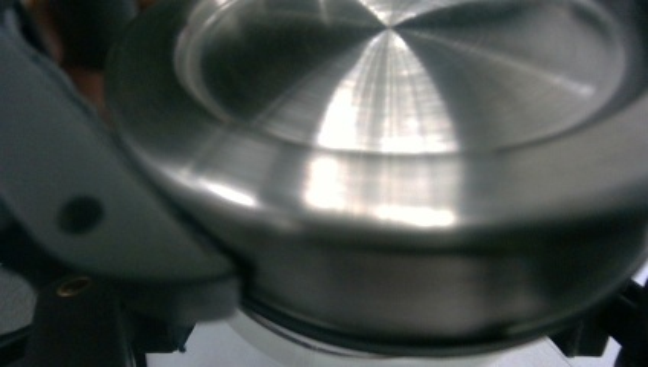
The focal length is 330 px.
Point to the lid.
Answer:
[396,115]

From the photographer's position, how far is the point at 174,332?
7.3 cm

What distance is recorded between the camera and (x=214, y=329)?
0.659 ft

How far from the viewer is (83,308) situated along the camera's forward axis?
6.0 cm

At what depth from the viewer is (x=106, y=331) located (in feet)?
0.182

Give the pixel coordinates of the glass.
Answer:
(306, 344)

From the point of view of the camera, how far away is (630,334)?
6.6 centimetres

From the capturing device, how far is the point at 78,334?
55mm
